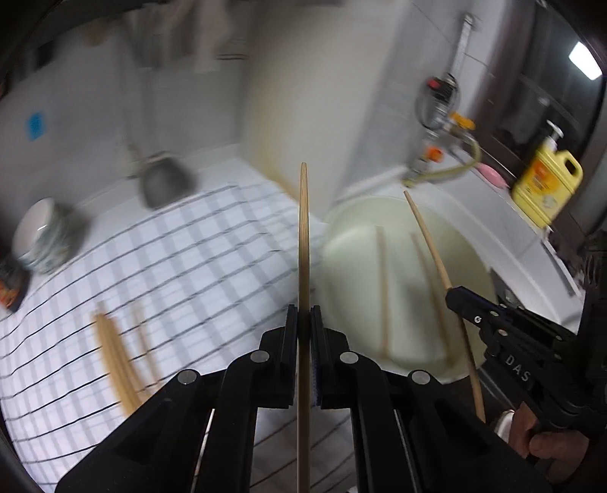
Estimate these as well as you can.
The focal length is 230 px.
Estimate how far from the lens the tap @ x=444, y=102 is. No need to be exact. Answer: Somewhere near 359 mm.
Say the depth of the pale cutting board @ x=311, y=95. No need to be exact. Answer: Roughly 287 mm.
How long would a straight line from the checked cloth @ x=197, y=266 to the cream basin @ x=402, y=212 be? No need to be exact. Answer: 337 mm
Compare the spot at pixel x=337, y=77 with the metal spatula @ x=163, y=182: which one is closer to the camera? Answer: Should be the spot at pixel x=337, y=77.
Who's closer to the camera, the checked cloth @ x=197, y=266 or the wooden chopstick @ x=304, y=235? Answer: The nearer one is the wooden chopstick.
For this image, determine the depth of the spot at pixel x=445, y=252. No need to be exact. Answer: Roughly 366 mm.
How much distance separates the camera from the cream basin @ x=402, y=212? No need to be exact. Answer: It's 369 mm away.
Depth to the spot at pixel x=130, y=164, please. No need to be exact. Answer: I'd estimate 313 mm.
